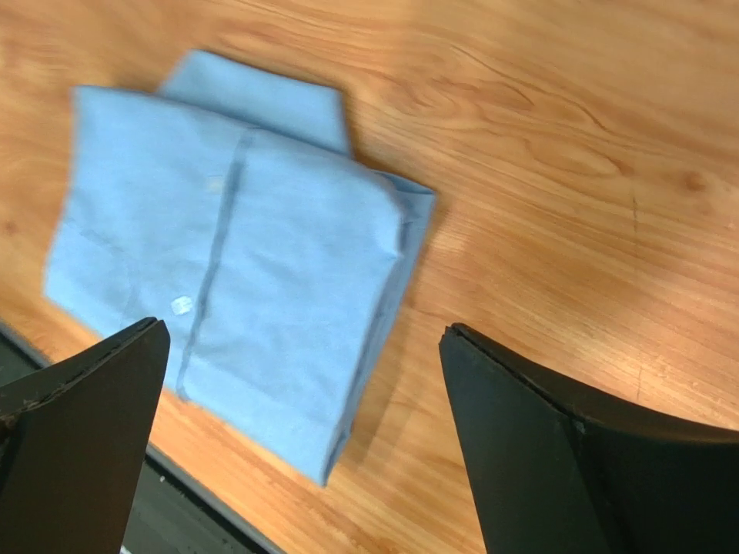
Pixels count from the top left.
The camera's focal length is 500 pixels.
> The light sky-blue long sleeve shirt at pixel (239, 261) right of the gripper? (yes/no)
no
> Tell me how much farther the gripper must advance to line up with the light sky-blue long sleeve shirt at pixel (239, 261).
About 132 millimetres, forward only.
